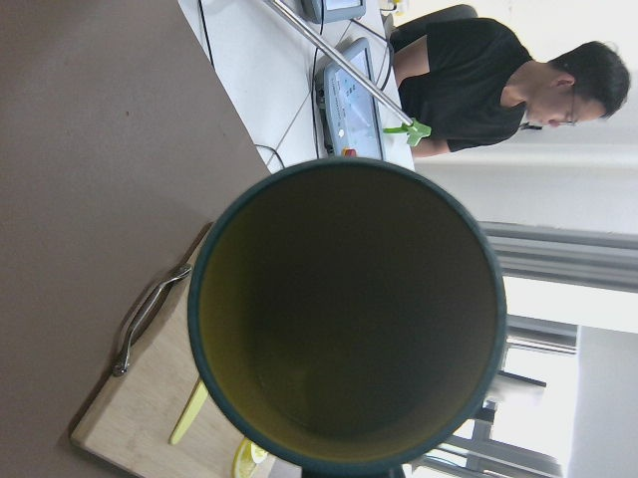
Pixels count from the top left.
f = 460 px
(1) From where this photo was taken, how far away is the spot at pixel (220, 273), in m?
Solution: Maybe 0.119 meters.
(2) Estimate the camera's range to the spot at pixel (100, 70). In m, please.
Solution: 0.360 meters from the camera.
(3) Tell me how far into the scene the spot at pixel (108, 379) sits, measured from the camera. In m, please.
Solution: Roughly 0.395 meters from the viewpoint.
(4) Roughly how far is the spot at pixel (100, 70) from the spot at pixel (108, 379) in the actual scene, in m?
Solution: Roughly 0.254 meters in a straight line.
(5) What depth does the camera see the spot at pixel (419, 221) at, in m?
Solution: 0.124 meters, roughly.
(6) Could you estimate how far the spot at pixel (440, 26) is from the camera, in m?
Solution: Roughly 1.533 meters from the viewpoint.
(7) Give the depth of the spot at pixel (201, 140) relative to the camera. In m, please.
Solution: Its depth is about 0.468 meters.
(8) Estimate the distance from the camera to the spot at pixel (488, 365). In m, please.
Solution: 0.110 meters.
